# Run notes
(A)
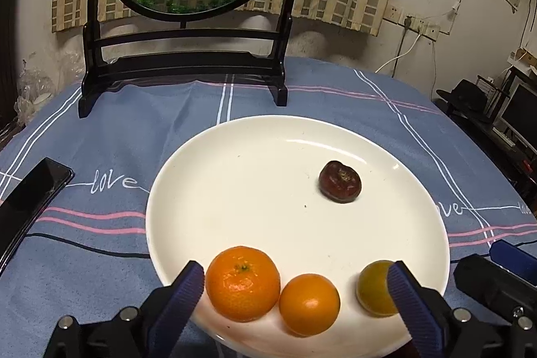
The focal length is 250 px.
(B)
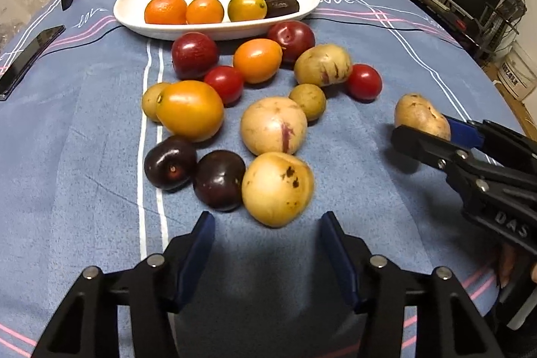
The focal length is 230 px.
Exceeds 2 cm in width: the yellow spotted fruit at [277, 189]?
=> yep
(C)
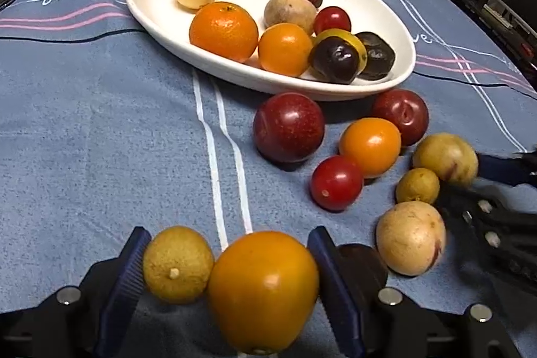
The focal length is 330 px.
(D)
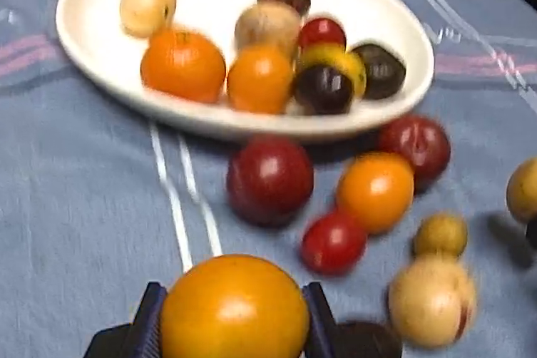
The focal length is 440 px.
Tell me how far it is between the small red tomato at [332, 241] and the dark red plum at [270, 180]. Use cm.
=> About 4 cm apart.
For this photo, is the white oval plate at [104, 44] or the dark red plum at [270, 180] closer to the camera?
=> The closer one is the dark red plum.
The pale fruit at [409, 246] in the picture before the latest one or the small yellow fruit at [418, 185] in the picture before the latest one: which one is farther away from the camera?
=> The small yellow fruit lies farther out.
